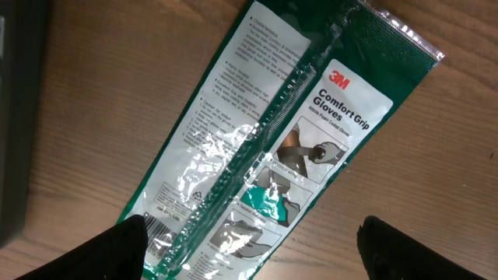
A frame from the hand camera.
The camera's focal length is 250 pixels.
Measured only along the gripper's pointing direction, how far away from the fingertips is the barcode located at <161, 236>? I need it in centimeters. Around 11 cm
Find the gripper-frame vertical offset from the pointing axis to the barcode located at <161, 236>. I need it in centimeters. Down 12 cm
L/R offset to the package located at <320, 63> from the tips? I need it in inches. Right 2 in
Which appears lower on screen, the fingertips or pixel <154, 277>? Pixel <154, 277>
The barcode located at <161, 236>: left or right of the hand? Left
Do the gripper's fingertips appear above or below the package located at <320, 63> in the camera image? Below
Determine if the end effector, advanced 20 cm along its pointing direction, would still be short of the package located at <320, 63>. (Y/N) N
